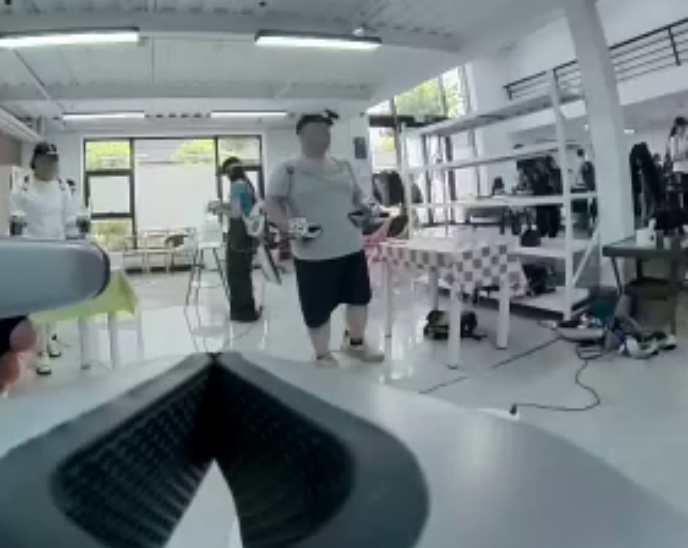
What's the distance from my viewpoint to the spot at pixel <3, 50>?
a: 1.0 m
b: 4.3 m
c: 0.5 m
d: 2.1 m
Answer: d: 2.1 m
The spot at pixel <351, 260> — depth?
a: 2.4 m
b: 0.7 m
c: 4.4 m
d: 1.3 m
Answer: a: 2.4 m
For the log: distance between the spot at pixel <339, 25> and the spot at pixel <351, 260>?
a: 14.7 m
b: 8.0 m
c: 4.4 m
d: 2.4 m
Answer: d: 2.4 m
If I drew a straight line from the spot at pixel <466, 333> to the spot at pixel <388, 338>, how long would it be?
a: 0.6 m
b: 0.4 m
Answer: a: 0.6 m
